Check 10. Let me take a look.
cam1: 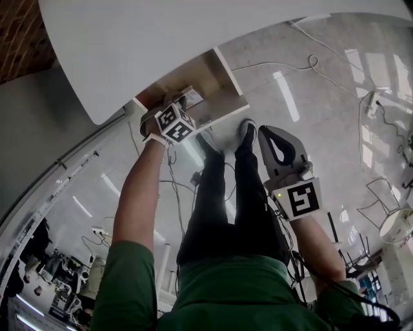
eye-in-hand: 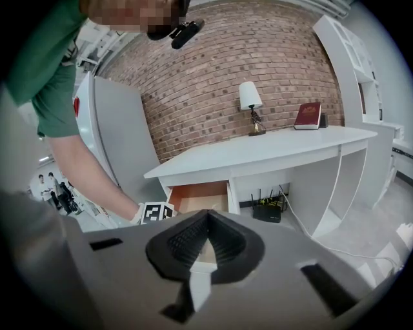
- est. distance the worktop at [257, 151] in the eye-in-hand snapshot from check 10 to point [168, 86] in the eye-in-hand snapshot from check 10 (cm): 100.1
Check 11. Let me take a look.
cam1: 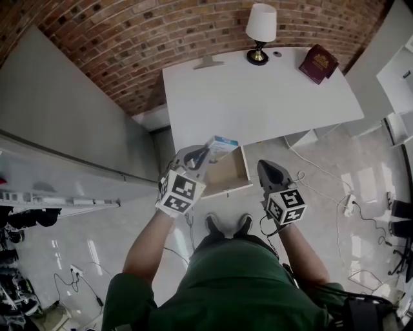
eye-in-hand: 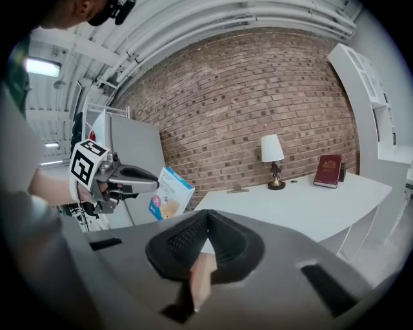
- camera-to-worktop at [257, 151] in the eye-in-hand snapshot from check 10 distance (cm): 29.9
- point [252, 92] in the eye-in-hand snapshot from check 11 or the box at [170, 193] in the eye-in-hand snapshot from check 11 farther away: point [252, 92] in the eye-in-hand snapshot from check 11
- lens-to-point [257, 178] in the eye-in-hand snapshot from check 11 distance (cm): 76.9
